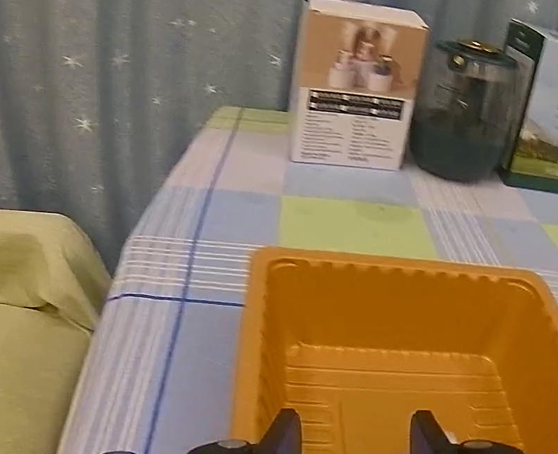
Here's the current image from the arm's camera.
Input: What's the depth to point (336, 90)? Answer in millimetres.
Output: Approximately 581 millimetres
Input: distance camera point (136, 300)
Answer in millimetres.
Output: Approximately 402 millimetres
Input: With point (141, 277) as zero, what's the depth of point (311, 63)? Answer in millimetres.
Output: Approximately 140 millimetres
